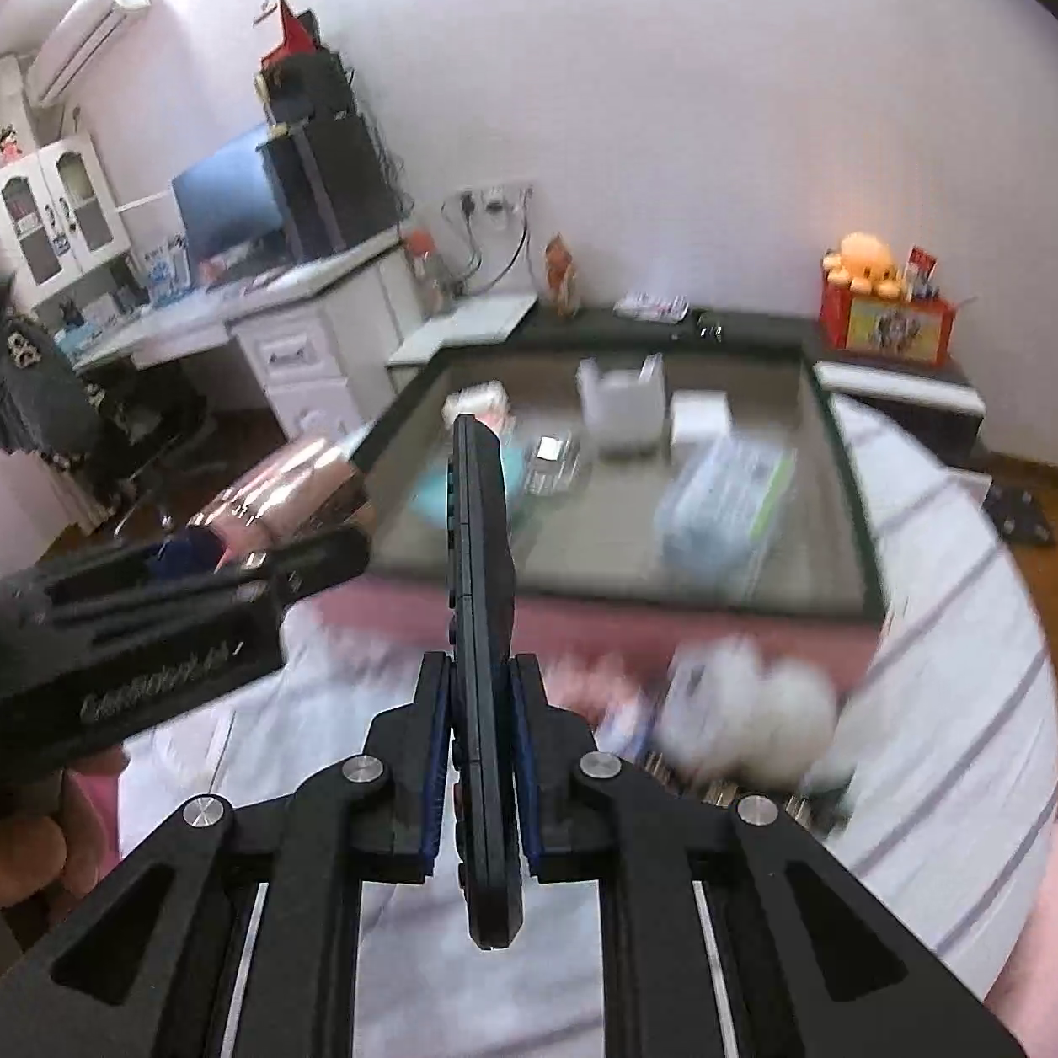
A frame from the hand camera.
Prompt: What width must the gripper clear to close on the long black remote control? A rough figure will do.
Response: I'd put it at 11 millimeters.

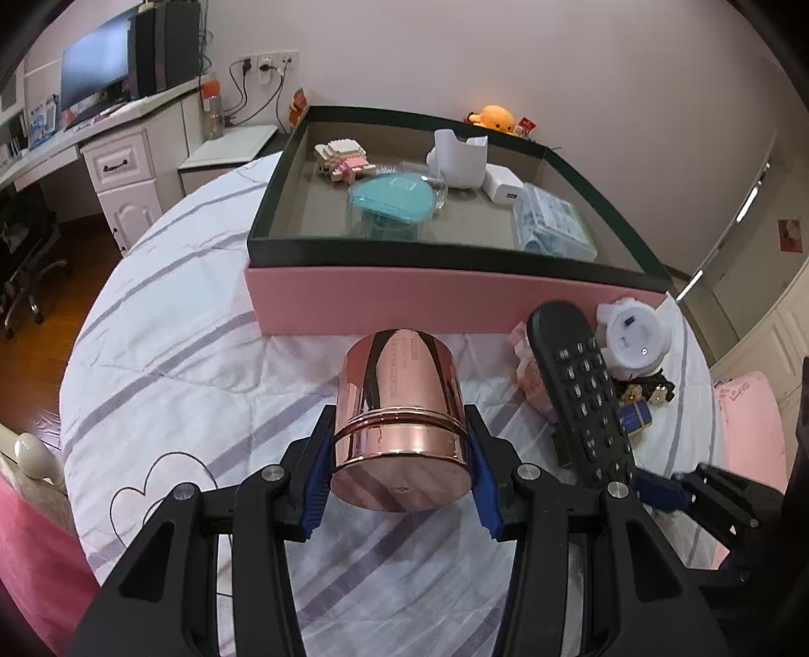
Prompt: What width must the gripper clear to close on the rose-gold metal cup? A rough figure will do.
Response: I'd put it at 41 millimeters.

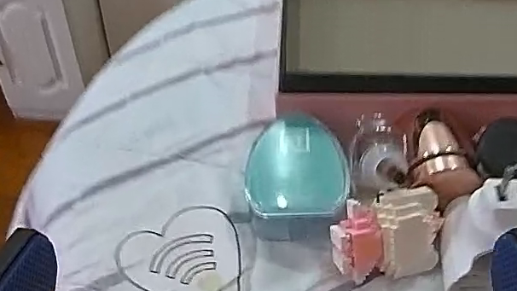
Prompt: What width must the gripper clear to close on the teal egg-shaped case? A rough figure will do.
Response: I'd put it at 54 millimeters.

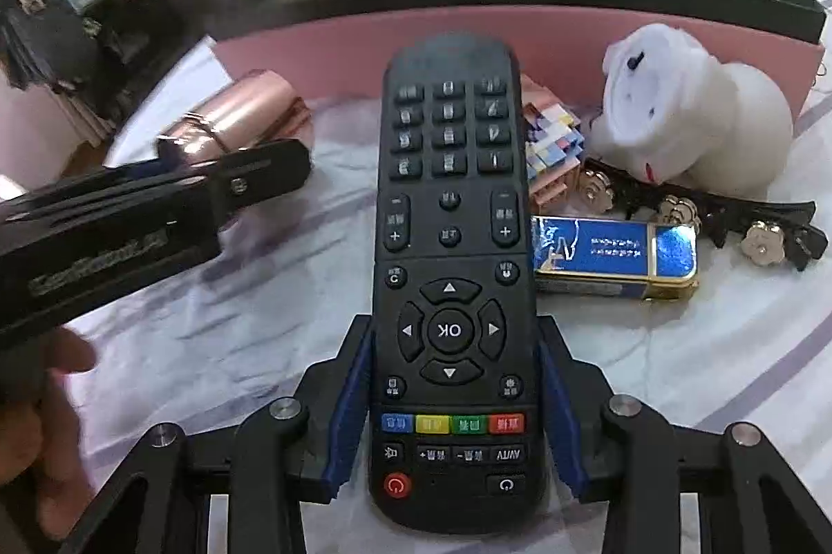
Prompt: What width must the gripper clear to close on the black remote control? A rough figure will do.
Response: I'd put it at 42 millimeters.

